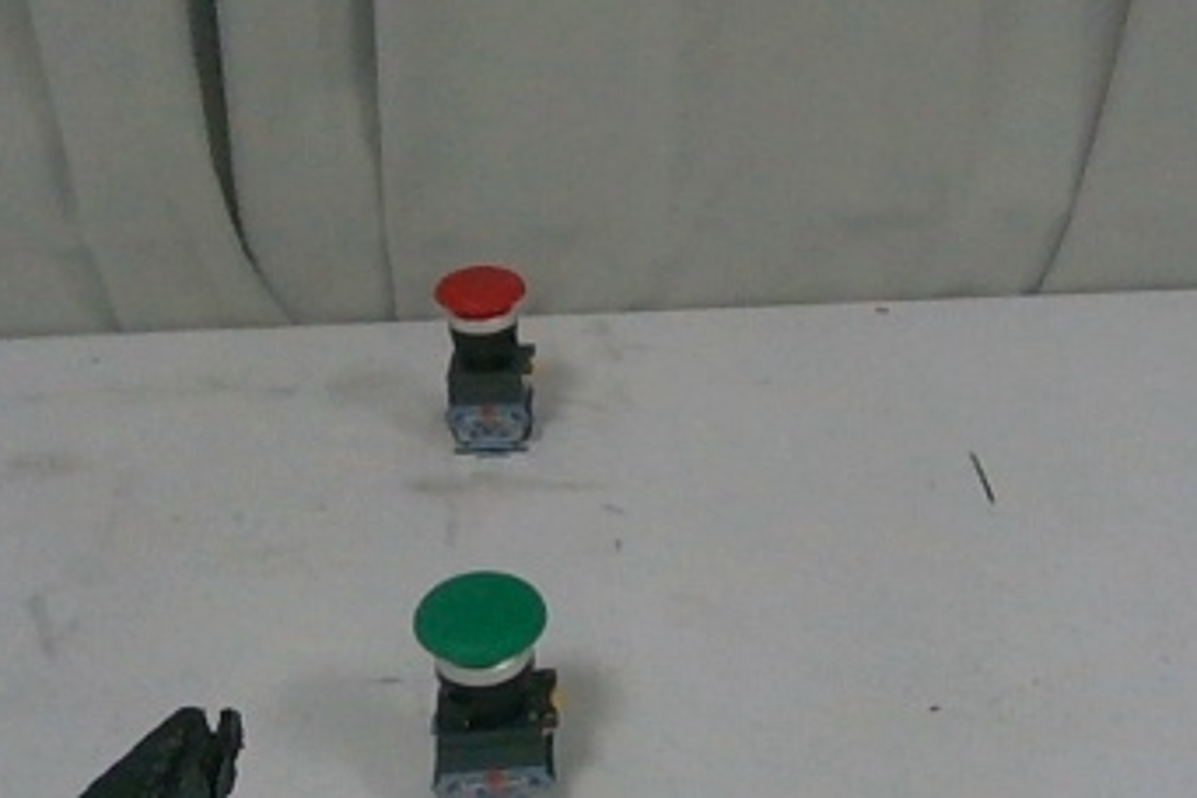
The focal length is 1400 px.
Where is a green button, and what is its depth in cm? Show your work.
Location: (477, 621)
Opposite edges: (414, 619), (544, 619)
Apparent size = 544 − 414 = 130 px
Actual size ≈ 3.7 cm
Depth = focal length × actual size ÷ apparent size = 1400 × 3.7 ÷ 130 = 39.8 cm
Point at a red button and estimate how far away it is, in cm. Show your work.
Location: (477, 295)
Opposite edges: (435, 294), (523, 294)
Apparent size = 523 − 435 = 88 px
Actual size ≈ 3.6 cm
Depth = focal length × actual size ÷ apparent size = 1400 × 3.6 ÷ 88 = 57.3 cm
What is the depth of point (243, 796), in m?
0.444
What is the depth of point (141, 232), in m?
0.667
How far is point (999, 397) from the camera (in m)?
0.636
